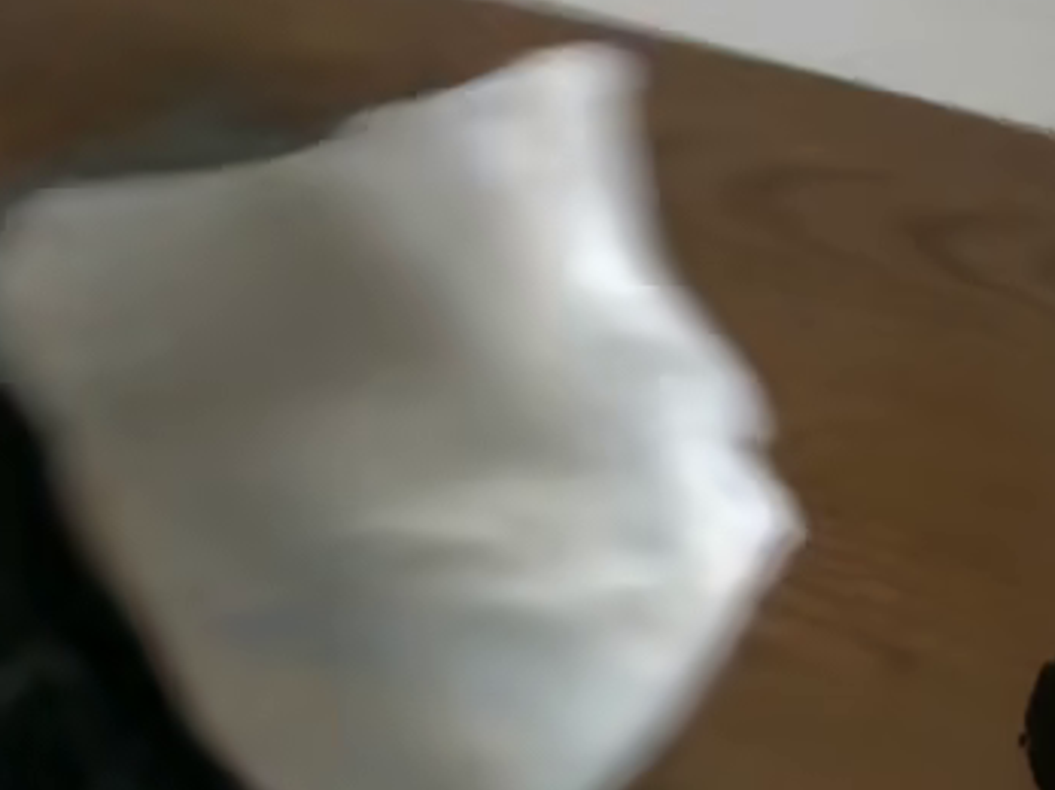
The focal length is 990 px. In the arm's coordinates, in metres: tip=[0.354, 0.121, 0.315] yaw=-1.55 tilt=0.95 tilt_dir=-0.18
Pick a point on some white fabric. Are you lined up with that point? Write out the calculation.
White fabric: pixel (390, 393)
Going straight down, the gripper lands at: (378, 785)
Gap right in the image ~ -0.007 m
Gap up in the image ~ 0.092 m
Image right, in the arm's axes = (cos(yaw), sin(yaw)) = (cos(-1.55), sin(-1.55)) = (0.021, -1.000)
Image up, in the arm's axes = (-sin(yaw), cos(yaw)) = (1.000, 0.021)
Move = gap right * image right + gap up * image up = -0.007 * (0.021, -1.000) + 0.092 * (1.000, 0.021) = (0.092, 0.009) m
New position = tip + move = (0.354, 0.121) + (0.092, 0.009) = (0.446, 0.130) m
Distance to move = sqrt(0.092**2 + 0.009**2) = 0.092 m
Lined up (within 0.02 m)? 0.092 >= 0.02, so no
